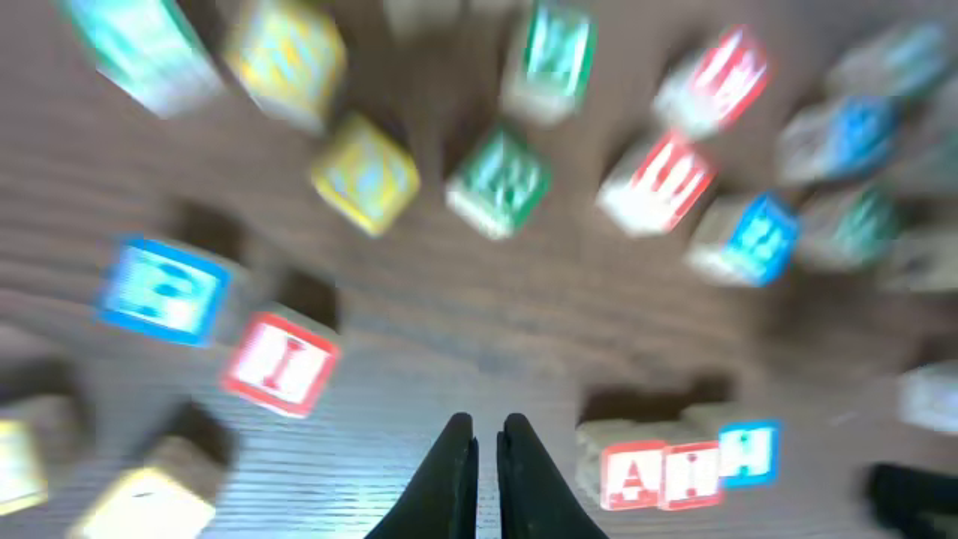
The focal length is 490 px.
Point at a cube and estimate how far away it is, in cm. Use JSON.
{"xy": [500, 181], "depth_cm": 19.6}
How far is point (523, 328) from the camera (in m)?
0.232
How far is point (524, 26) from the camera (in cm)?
20.4
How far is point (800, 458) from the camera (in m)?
0.277
